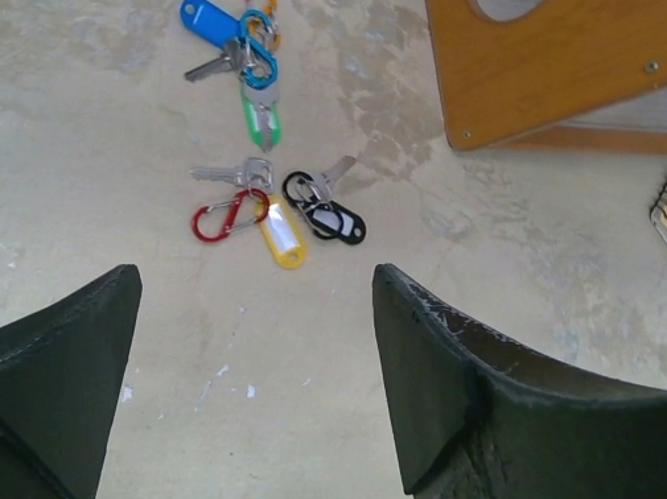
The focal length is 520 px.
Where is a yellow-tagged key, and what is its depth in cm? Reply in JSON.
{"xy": [287, 246], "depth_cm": 32.6}
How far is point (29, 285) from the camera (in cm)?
26.4
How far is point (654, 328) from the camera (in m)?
0.472
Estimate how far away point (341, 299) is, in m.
0.339
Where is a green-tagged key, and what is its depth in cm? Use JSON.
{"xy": [258, 100], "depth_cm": 33.8}
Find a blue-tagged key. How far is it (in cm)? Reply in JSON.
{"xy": [202, 17], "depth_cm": 32.3}
